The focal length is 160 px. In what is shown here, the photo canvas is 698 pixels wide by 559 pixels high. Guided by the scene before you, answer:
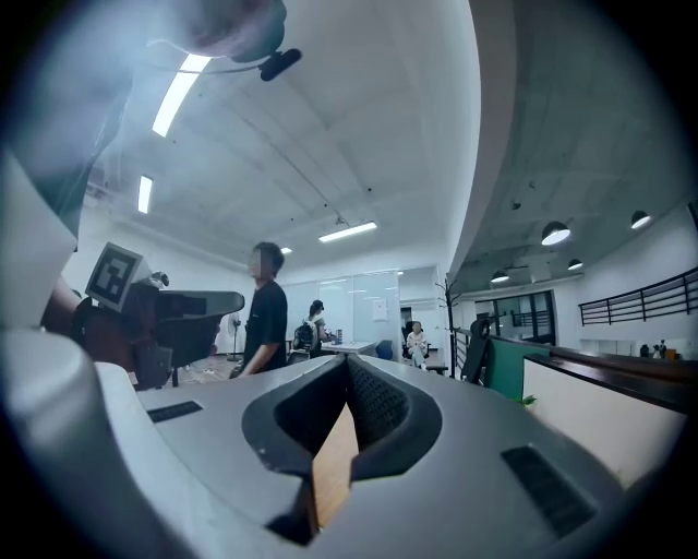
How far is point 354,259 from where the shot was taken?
4324 mm

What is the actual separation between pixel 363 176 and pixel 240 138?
2.278m

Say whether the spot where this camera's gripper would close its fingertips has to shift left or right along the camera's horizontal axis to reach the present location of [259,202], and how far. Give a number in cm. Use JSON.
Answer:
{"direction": "left", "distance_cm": 212.6}

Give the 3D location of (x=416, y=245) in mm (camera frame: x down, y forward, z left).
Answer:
(-727, 3684, -1581)

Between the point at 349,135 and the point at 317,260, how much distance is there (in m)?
3.393

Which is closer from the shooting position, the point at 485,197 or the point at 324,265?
the point at 485,197

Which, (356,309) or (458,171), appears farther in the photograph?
(356,309)

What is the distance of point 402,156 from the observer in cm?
238.3

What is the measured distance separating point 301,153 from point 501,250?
6.198m

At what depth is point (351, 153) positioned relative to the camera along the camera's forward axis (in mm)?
2401

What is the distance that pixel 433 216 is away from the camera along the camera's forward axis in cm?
358.7

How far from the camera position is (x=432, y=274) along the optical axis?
3.786 metres

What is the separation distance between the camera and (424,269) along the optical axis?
366.3cm

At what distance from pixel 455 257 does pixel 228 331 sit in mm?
5634

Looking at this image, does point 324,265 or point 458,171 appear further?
point 324,265

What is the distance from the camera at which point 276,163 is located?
251.1 cm

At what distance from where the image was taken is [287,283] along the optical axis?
204.97 inches

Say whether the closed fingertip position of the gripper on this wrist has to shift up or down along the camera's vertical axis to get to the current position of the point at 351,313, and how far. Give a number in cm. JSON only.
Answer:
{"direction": "down", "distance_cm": 86.5}

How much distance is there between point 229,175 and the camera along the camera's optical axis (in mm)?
2587

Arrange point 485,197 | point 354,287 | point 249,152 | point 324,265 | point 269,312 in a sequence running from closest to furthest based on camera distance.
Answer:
1. point 269,312
2. point 485,197
3. point 249,152
4. point 354,287
5. point 324,265

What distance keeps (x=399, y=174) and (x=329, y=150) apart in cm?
134.2

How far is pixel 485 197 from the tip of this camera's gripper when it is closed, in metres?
1.738

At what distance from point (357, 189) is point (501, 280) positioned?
4830 mm

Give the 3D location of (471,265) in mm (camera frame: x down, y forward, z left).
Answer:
(-352, 4934, -4251)

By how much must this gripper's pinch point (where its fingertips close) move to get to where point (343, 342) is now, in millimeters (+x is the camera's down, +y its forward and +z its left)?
(1427, 3423, 124)

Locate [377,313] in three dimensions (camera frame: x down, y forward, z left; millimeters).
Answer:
(859, 3651, -658)

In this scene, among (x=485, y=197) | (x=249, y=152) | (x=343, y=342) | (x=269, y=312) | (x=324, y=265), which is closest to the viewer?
(x=269, y=312)
